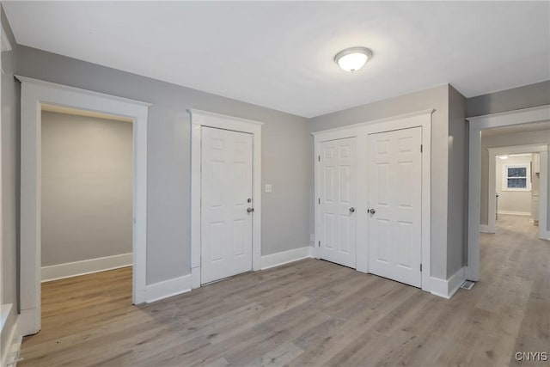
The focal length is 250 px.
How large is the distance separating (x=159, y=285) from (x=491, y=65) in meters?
4.30

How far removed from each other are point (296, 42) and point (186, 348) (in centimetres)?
271

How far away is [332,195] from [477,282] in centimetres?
228

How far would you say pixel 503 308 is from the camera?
2.70m

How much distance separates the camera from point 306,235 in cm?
466

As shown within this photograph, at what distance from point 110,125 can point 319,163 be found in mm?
3524

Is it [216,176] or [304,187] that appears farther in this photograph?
[304,187]

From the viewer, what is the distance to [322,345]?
2102mm

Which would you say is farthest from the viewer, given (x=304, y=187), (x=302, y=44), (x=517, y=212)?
(x=517, y=212)

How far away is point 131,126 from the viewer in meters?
4.27

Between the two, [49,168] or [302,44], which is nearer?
[302,44]

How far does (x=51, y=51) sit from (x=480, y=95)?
4966 millimetres

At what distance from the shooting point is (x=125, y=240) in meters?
4.21

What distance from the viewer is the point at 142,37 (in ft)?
6.91

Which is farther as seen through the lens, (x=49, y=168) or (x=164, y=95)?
(x=49, y=168)

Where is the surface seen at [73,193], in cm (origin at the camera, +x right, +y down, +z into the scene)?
(-302, 15, 378)

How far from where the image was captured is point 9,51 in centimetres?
195

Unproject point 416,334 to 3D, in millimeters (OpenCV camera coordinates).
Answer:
(1256, 1344, 2244)

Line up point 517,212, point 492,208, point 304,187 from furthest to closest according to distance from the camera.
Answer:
point 517,212, point 492,208, point 304,187

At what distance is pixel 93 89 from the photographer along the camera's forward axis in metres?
2.56

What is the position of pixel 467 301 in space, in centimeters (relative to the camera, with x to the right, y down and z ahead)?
(220, 134, 288)

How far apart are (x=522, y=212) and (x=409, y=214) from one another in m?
9.87

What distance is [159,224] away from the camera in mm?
2973
